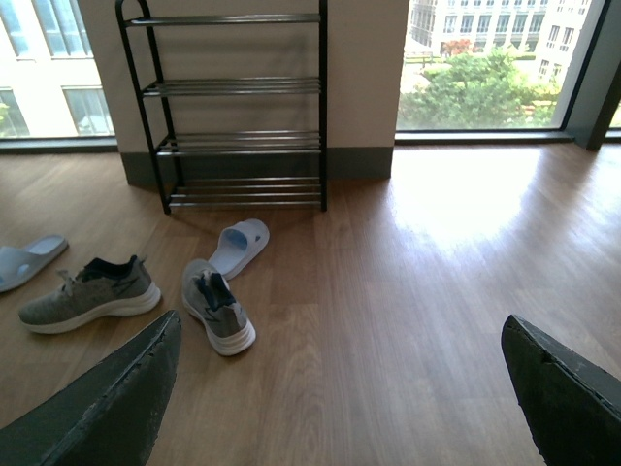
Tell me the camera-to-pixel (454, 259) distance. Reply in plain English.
From where the picture was taken, pixel (454, 259) is about 38.5 inches away.
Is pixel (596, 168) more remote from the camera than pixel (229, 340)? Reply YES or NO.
YES
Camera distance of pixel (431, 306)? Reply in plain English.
The range from the camera to pixel (431, 306) is 32.9 inches.
